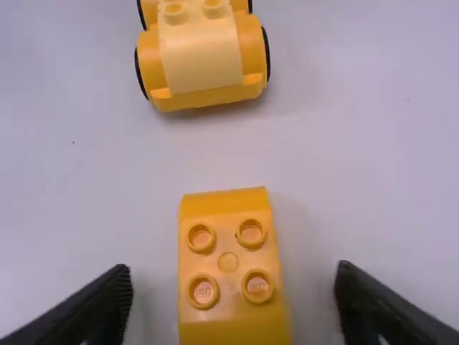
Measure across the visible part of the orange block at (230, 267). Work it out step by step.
Real span: about 3.1 cm
Endpoints: (179, 271), (280, 265)
Span in the image = sqrt((280 - 179)^2 + (271 - 265)^2) = 101 px
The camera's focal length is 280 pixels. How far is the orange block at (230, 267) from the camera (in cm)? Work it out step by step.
Distance from the camera = focal length * real span / span in the image = 280 * 3.1 / 101 = 8.6 cm
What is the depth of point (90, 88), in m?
0.159
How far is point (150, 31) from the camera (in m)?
0.126
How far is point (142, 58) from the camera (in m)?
0.120
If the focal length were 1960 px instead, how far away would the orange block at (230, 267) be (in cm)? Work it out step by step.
Distance from the camera = focal length * real span / span in the image = 1960 * 3.1 / 101 = 60.2 cm
